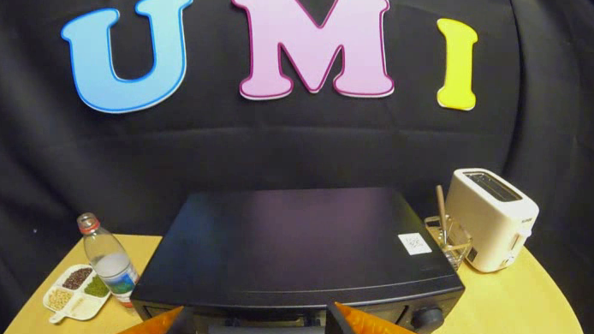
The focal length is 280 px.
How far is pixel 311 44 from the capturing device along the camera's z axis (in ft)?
1.778

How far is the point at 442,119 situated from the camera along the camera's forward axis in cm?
66.1

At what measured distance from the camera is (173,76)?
1.731 feet

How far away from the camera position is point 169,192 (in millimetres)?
637

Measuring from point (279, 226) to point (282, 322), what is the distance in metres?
0.154

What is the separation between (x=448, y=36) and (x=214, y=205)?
0.739 metres

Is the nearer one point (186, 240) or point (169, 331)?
point (169, 331)

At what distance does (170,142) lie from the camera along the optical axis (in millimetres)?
590

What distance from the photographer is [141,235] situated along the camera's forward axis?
0.679 meters

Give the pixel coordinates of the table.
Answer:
(503,319)

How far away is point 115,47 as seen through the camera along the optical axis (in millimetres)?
469

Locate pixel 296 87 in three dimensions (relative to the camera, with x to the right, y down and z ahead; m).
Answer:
(0.003, -0.199, 0.584)

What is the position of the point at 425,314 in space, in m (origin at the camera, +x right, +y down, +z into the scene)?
(0.140, 0.169, 0.222)

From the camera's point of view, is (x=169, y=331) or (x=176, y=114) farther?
(x=176, y=114)

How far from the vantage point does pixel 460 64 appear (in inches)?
23.76

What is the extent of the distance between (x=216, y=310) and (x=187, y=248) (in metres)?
0.110

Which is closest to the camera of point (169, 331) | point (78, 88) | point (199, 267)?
point (169, 331)

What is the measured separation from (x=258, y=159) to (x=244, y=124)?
0.100 m
